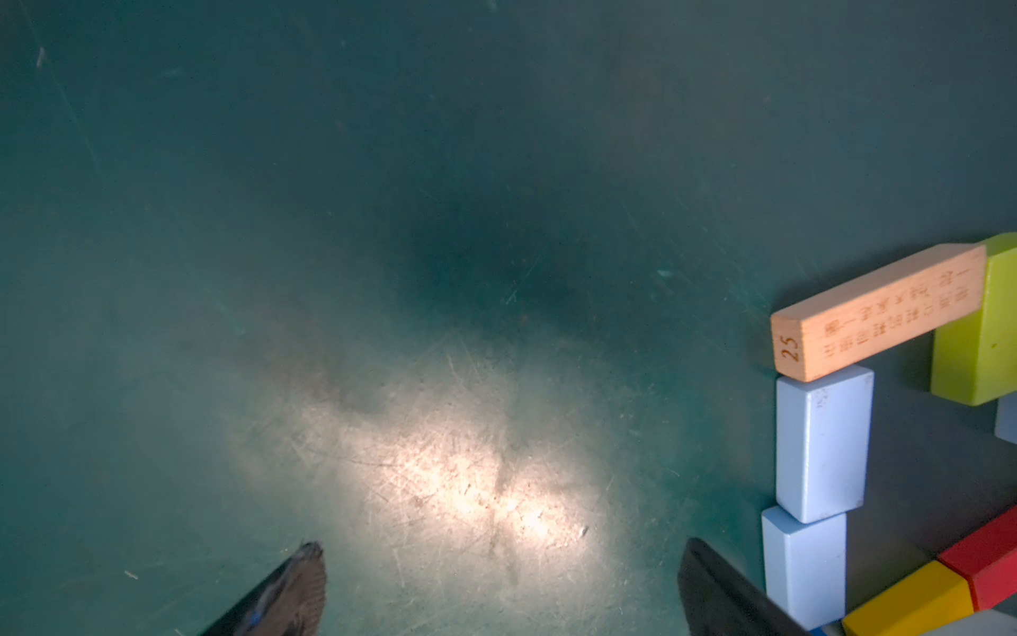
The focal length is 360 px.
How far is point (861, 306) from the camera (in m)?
0.13
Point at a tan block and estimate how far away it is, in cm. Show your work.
Pixel: (876, 314)
Endpoints: (866, 274), (896, 344)
Apparent span = √((896 - 866)² + (344 - 274)²) = 76 px
Physical span ≈ 2.7 cm
Depth = focal length × physical span / apparent span = 360 × 2.7 / 76 = 12.8 cm
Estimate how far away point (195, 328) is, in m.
0.11
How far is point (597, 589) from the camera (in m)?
0.16
